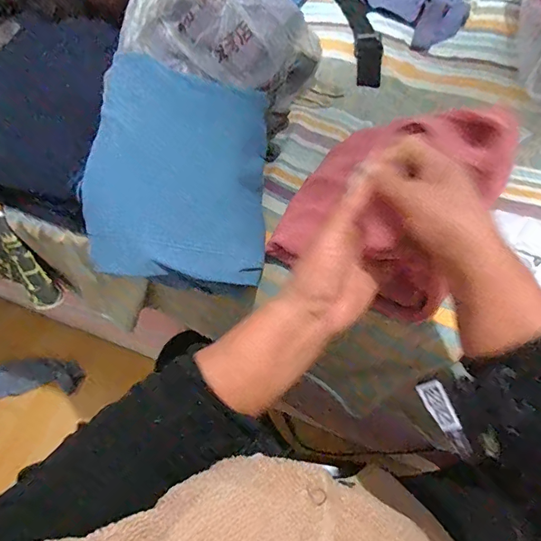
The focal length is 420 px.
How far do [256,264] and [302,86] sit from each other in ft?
1.142

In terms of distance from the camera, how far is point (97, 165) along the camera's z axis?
48.4 cm

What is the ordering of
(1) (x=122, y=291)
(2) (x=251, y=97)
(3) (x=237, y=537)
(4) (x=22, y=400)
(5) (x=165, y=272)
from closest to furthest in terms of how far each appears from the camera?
(3) (x=237, y=537) → (5) (x=165, y=272) → (2) (x=251, y=97) → (1) (x=122, y=291) → (4) (x=22, y=400)

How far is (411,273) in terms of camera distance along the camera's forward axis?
38.6 cm

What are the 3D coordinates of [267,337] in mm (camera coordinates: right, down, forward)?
(-2, 56, 341)

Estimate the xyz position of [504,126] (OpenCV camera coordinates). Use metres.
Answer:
(0.228, -0.139, 0.411)

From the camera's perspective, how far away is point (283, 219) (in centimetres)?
49.0

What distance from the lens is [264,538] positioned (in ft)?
0.861

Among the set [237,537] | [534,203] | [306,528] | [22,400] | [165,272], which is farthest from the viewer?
[22,400]

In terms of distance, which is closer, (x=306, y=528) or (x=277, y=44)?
(x=306, y=528)

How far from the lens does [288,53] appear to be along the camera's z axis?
0.600 meters

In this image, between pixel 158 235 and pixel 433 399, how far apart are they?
1.068 ft

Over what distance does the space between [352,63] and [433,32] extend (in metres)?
0.166

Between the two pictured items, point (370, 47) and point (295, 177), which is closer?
point (295, 177)

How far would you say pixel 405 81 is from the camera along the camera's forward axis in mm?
688

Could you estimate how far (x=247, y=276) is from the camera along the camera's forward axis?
46.0cm

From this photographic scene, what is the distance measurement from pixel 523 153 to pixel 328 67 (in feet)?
1.084

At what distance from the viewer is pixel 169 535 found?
0.229 meters

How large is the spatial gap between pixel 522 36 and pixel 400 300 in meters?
0.587

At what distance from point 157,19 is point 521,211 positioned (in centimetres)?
53.3

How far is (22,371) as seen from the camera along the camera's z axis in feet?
4.519

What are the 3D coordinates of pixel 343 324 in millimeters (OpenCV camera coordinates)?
(61, 46, 348)

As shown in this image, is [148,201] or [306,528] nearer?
[306,528]
